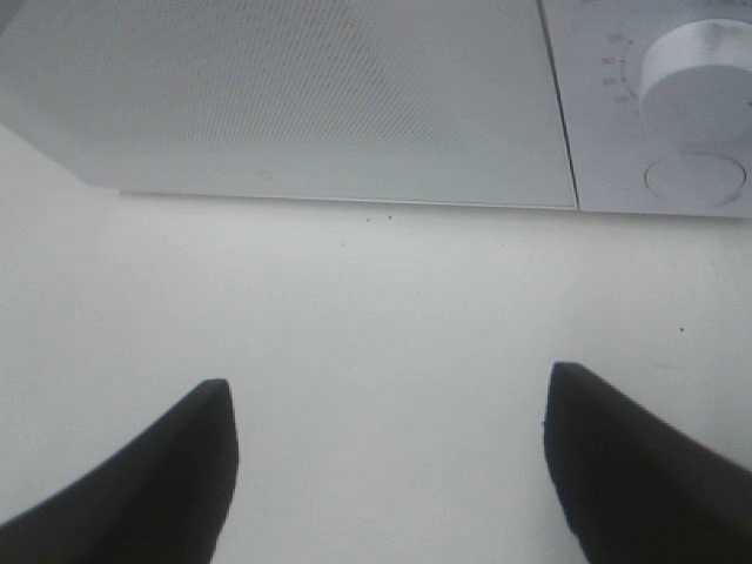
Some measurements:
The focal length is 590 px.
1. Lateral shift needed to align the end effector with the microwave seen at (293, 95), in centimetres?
Left: 3.2 cm
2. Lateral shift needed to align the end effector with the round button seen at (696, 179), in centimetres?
Right: 12.3 cm
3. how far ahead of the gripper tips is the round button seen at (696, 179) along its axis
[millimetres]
116 mm
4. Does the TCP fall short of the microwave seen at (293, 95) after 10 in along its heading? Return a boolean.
False
